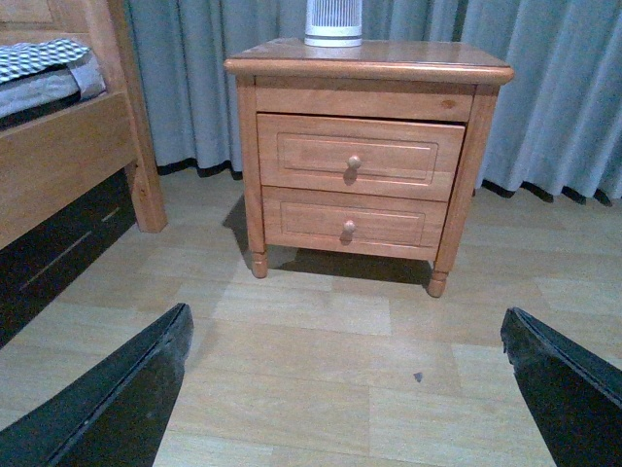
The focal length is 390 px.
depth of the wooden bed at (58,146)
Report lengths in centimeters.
69.4 cm.
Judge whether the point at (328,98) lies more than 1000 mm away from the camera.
Nope.
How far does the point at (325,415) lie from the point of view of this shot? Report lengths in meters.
0.626 m.
